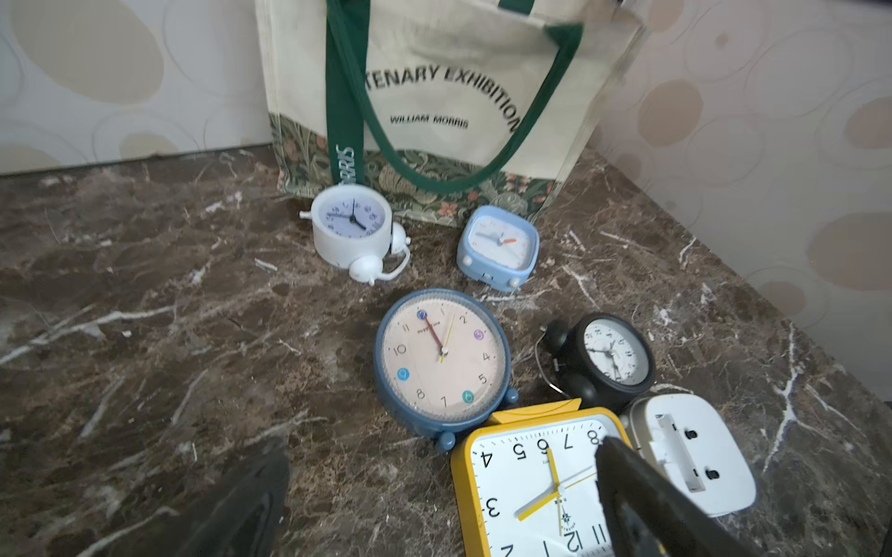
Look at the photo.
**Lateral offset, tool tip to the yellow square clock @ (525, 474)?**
Looks like 6.4 centimetres right.

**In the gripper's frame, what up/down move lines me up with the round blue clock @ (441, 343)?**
It's 9.2 centimetres down in the gripper's frame.

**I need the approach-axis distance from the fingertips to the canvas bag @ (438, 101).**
I'd say 26.6 centimetres.

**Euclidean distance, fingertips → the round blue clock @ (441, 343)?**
19.2 centimetres.

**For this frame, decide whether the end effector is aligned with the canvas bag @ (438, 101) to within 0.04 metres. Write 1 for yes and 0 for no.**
0

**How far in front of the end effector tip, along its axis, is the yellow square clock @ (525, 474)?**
Estimated 8.8 centimetres.

